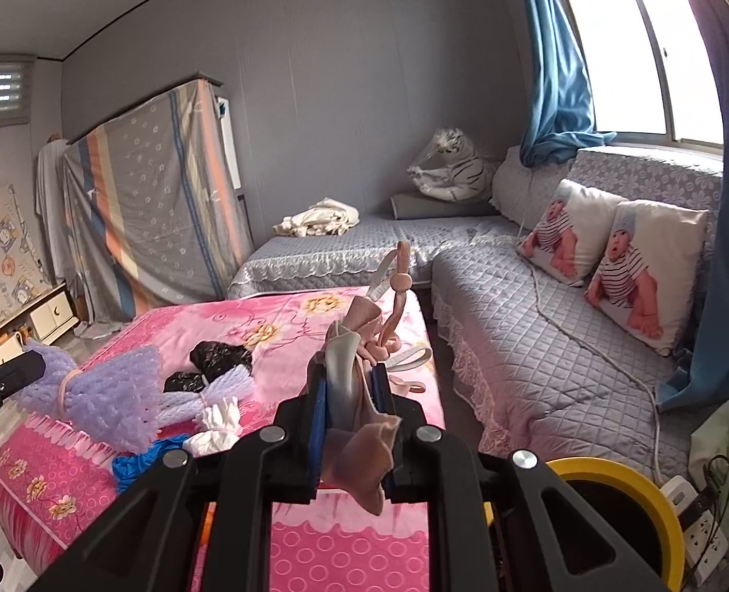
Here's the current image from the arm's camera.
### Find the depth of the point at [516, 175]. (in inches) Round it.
The depth is 66 in.

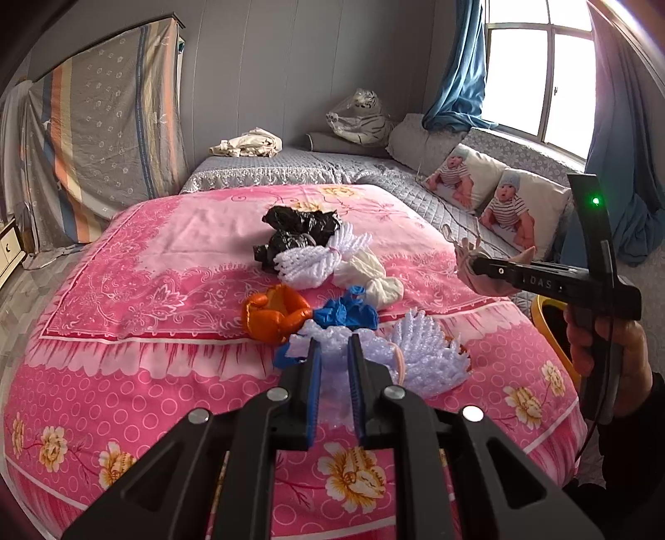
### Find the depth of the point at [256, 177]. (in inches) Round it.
The depth is 48 in.

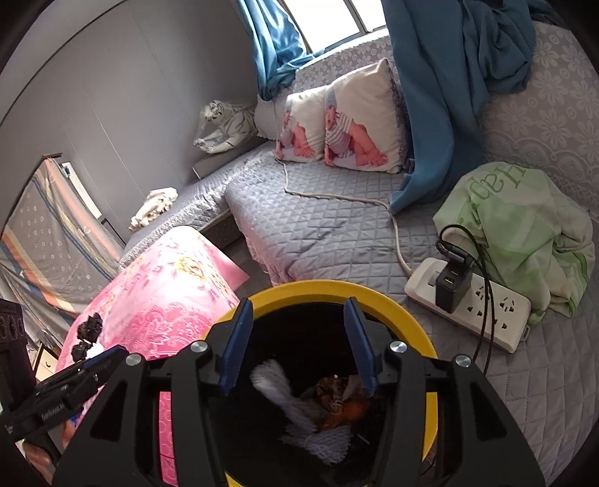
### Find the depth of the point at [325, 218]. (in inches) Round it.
The depth is 23 in.

